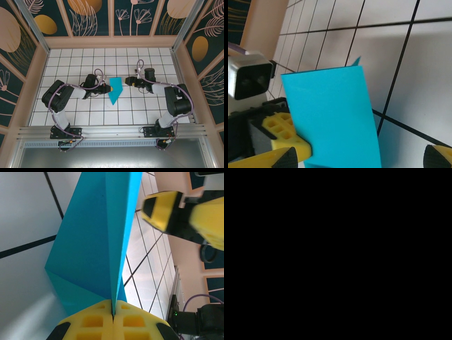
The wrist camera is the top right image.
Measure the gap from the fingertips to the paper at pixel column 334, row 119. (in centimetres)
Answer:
6.7 cm.
